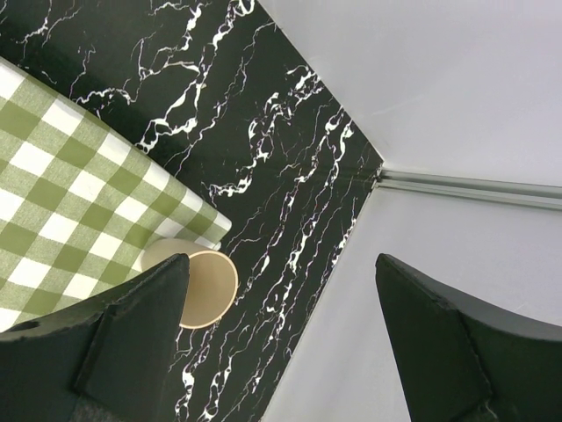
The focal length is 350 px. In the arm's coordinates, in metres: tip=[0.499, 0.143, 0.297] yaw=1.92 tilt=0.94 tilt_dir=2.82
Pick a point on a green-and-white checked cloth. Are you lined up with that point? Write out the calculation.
Green-and-white checked cloth: at (86, 201)
Going straight down, the gripper lands at: (113, 198)
Error right in the image ≈ -0.025 m
Error up in the image ≈ -0.001 m
Image right, in the arm's axes = (cos(yaw), sin(yaw)) = (cos(1.92), sin(1.92)) = (-0.342, 0.940)
Image up, in the arm's axes = (-sin(yaw), cos(yaw)) = (-0.940, -0.342)
Move = error right × image right + error up × image up = -0.025 × (-0.342, 0.940) + (-0.001) × (-0.940, -0.342) = (0.009, -0.023) m
Goal = tip + move = (0.499, 0.143) + (0.009, -0.023) = (0.508, 0.120) m
Distance to move = √(0.009² + (-0.023)²) = 0.025 m
Lined up (within 0.02 m)? 0.025 ≥ 0.02, so no
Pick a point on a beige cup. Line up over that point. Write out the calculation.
Beige cup: at (213, 276)
Going straight down, the gripper lands at: (113, 198)
Error right in the image ≈ 0.077 m
Error up in the image ≈ -0.086 m
Image right, in the arm's axes = (cos(yaw), sin(yaw)) = (cos(1.92), sin(1.92)) = (-0.342, 0.940)
Image up, in the arm's axes = (-sin(yaw), cos(yaw)) = (-0.940, -0.342)
Move = error right × image right + error up × image up = 0.077 × (-0.342, 0.940) + (-0.086) × (-0.940, -0.342) = (0.055, 0.102) m
Goal = tip + move = (0.499, 0.143) + (0.055, 0.102) = (0.554, 0.245) m
Distance to move = √(0.055² + 0.102²) = 0.116 m
Lined up before the move (within 0.02 m)? 0.116 ≥ 0.02, so no
